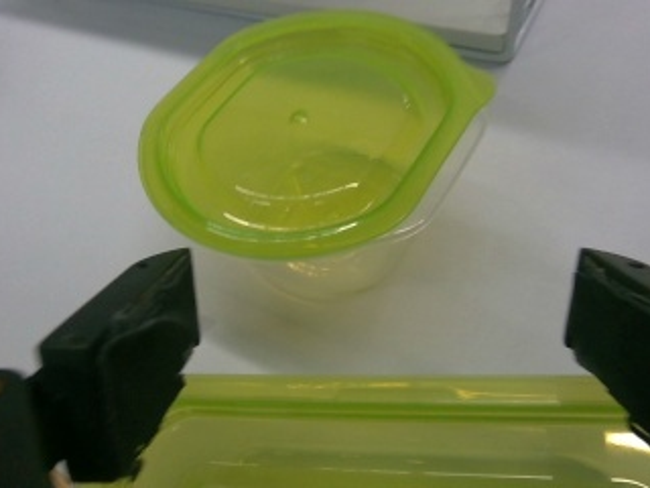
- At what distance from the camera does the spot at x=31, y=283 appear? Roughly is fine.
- 212 mm
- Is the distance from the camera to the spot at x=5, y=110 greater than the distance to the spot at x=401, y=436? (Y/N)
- Y
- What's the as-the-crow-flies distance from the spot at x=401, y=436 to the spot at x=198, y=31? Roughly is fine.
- 270 mm
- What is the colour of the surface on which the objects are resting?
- The surface is white.
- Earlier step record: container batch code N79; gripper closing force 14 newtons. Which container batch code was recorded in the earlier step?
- Batch code N79.
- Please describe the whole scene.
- A clear plastic container with a translucent green lid stands on a white surface, viewed from above between two black gripper fingers. Another translucent green item is partly visible along the bottom edge of the image. Part of a pale object with a greyish rim can be seen at the top.
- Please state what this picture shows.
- The picture shows a clear plastic container with a translucent green lid on a white surface, with part of another green-lidded item in front of it and black gripper fingers at the sides.
